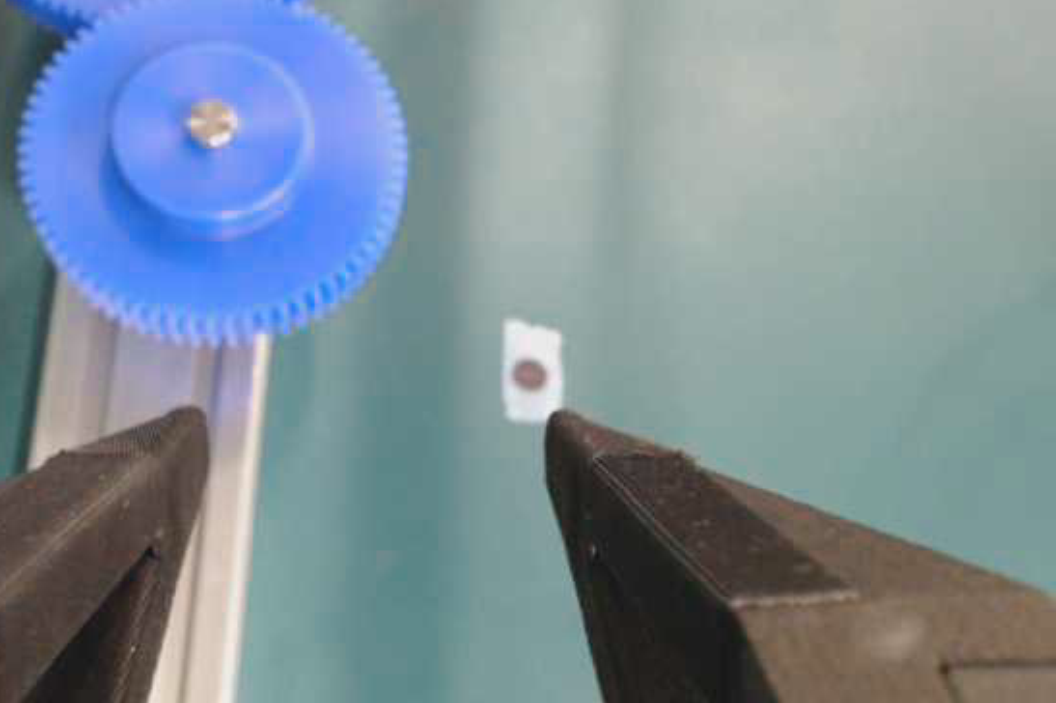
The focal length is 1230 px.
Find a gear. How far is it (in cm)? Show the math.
Location: (217, 165)
Edge pixels: (20, 166), (406, 166)
Size in the image = 406 − 20 = 386 px
Real size ≈ 9.9 cm
Distance = focal length × real size ÷ size in the image = 1230 × 9.9 ÷ 386 = 31.5 cm
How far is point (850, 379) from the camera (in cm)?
38.2
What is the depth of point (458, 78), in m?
0.410
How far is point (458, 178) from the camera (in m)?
0.396
